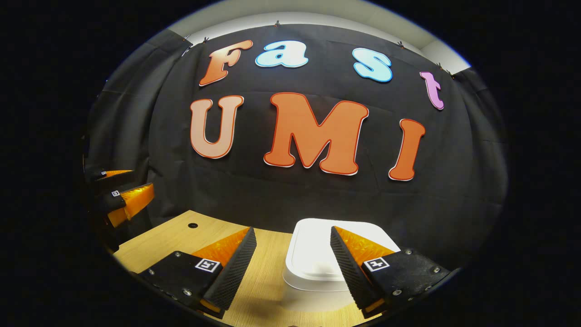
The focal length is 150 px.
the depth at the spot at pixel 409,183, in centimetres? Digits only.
50.1
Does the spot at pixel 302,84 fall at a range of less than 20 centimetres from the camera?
no
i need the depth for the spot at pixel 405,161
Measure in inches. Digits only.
18.9
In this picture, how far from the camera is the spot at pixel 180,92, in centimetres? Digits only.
50.8
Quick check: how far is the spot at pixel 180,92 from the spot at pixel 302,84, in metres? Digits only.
0.658
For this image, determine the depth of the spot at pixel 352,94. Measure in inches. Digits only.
17.7
